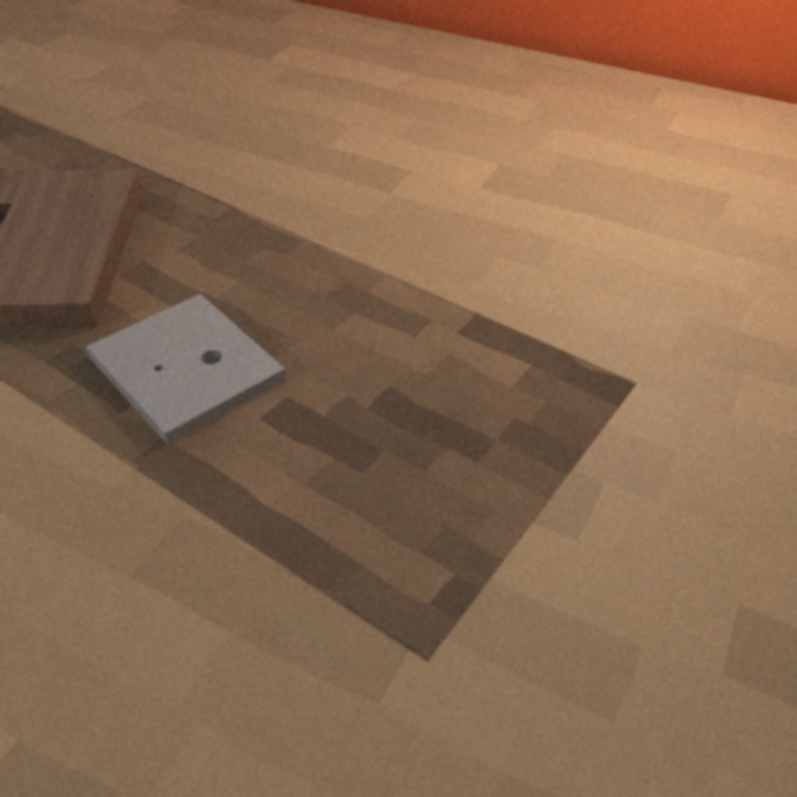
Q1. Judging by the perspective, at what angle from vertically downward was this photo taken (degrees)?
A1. 45

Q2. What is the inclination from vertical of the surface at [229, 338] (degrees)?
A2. 90

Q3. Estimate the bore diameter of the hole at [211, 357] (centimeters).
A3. 1.3

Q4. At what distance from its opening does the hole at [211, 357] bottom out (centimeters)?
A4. 0.9

